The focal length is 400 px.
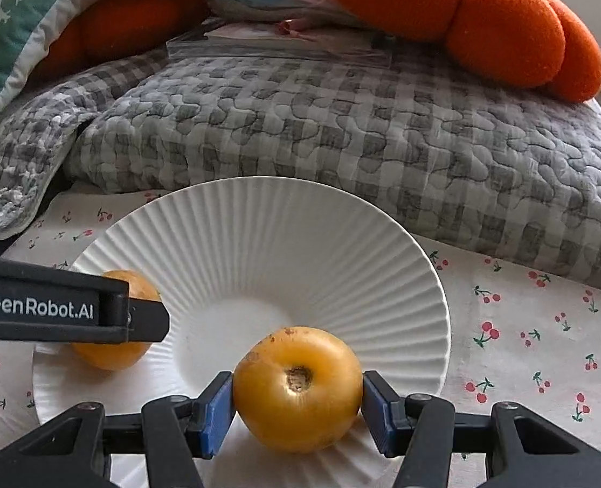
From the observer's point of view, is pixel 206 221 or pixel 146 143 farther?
pixel 146 143

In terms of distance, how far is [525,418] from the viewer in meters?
0.075

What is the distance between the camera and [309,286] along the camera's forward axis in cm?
22.5

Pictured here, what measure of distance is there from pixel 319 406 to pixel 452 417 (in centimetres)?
4.6

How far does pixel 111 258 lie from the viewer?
224 mm

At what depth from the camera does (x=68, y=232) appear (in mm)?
296

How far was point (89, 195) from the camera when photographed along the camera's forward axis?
0.326 m

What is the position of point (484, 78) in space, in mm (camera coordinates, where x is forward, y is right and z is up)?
(327, 172, 160)

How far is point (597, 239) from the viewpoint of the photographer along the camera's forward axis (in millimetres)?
222

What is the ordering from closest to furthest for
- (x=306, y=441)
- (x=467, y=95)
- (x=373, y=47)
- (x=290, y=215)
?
(x=306, y=441) → (x=290, y=215) → (x=467, y=95) → (x=373, y=47)

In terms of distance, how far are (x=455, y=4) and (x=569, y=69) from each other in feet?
0.415

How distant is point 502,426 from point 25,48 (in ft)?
1.684

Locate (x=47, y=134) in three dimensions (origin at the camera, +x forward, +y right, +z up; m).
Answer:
(0.314, -0.237, 0.110)

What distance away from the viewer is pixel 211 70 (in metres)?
0.348

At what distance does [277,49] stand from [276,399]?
1.196ft

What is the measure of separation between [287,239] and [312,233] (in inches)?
0.62

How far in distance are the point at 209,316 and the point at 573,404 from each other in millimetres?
219

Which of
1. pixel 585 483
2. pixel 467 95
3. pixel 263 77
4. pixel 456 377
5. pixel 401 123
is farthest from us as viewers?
pixel 263 77

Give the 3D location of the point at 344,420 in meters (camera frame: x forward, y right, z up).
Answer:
(0.117, 0.014, -0.056)

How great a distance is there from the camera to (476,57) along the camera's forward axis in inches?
11.60

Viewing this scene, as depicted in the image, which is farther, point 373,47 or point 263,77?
point 373,47

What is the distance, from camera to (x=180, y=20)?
0.477m
